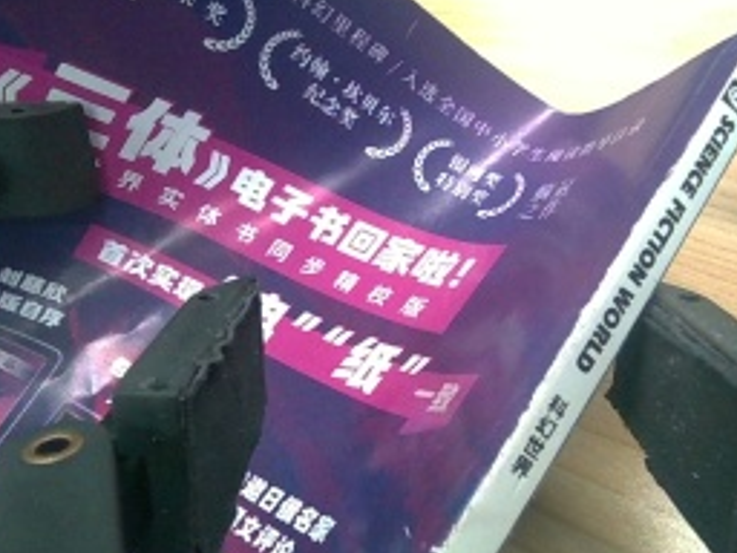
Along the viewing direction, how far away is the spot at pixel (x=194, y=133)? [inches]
5.8

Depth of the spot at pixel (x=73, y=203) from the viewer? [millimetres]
137

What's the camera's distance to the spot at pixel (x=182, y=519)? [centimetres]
6.5

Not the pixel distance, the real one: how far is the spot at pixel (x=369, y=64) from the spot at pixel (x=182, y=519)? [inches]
4.6

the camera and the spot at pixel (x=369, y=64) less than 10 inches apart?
yes

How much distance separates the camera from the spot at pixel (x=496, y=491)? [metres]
0.066

